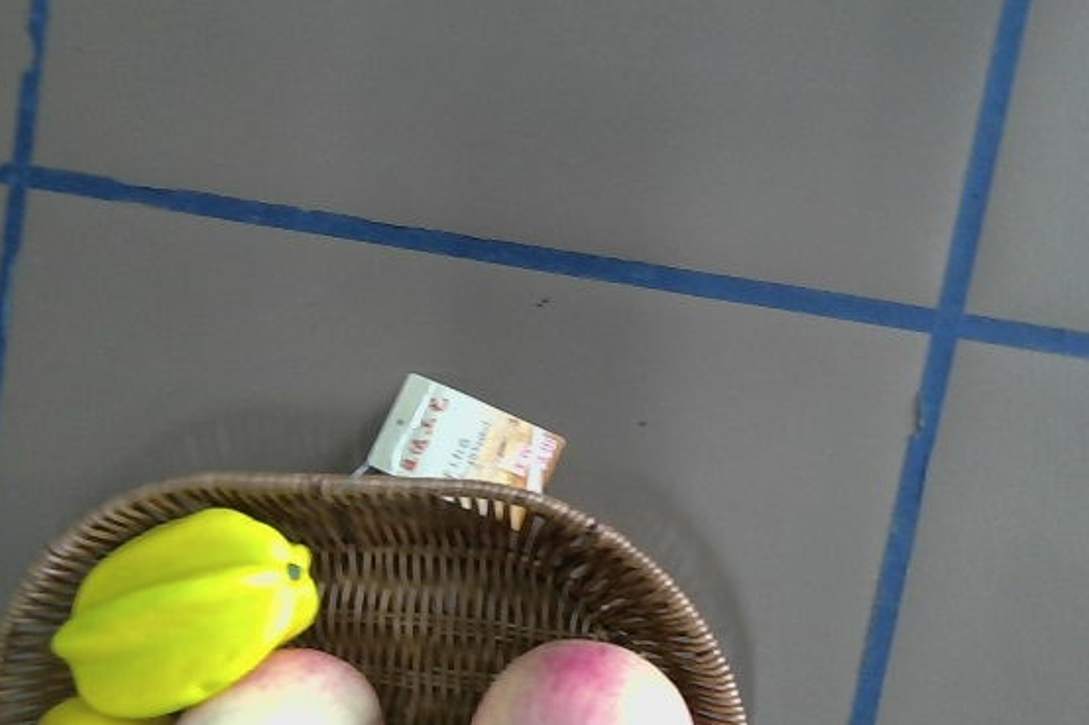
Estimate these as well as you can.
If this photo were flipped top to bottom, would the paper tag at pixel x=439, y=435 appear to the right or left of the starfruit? Right
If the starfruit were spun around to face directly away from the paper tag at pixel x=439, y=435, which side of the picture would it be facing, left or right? Left
